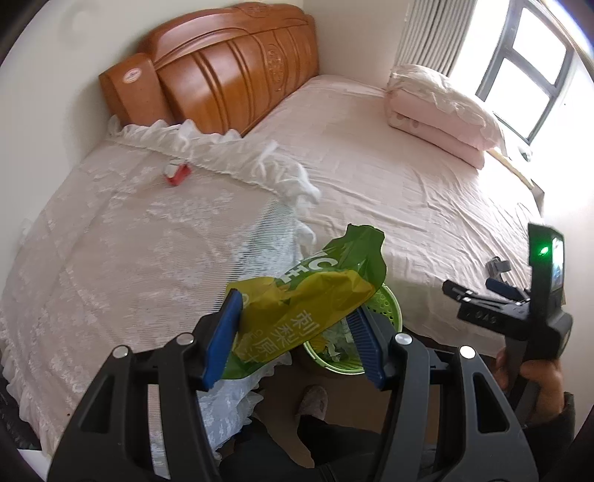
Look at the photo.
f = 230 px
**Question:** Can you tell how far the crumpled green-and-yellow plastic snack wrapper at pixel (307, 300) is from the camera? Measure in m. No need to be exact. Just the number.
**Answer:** 0.10

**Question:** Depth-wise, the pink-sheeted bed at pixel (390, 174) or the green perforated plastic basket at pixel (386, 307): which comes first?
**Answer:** green perforated plastic basket

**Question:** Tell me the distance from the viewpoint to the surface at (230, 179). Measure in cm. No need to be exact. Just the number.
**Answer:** 34

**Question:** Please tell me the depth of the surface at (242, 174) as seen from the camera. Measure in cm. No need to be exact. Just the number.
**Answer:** 34

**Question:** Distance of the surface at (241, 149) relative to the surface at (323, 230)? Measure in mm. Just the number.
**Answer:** 384

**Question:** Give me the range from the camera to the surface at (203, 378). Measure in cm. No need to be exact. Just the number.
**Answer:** 6

